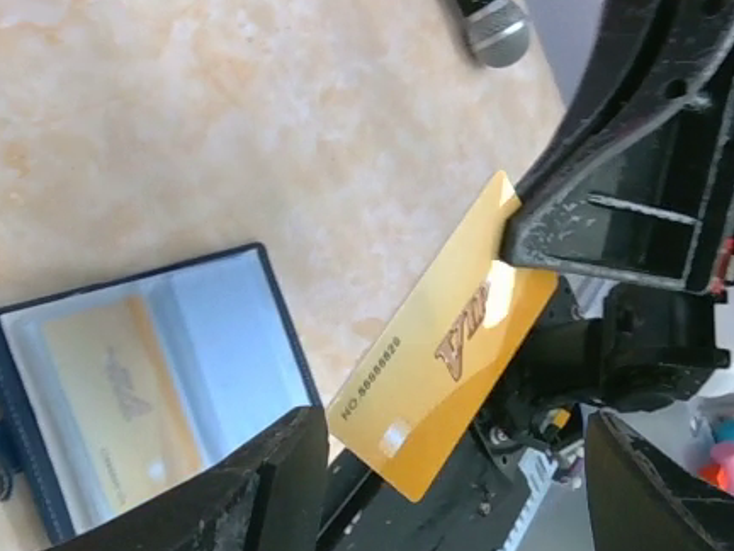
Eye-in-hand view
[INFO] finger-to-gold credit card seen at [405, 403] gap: 5.1 cm
